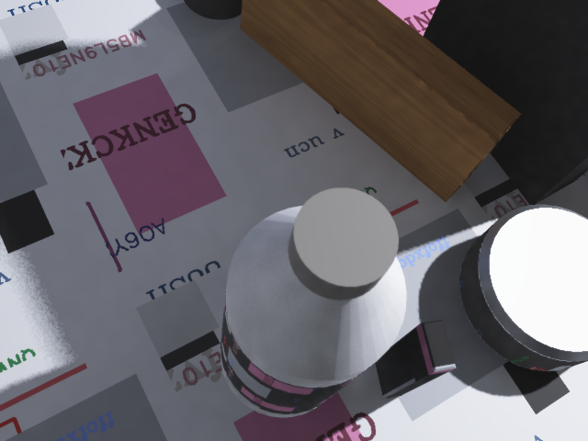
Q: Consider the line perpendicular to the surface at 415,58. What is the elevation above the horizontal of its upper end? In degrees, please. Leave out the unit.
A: 90
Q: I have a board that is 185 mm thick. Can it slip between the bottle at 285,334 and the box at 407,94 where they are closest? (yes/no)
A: no
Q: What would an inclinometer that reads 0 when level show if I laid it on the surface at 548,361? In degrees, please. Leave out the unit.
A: 89
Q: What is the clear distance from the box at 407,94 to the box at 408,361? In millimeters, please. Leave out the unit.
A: 99
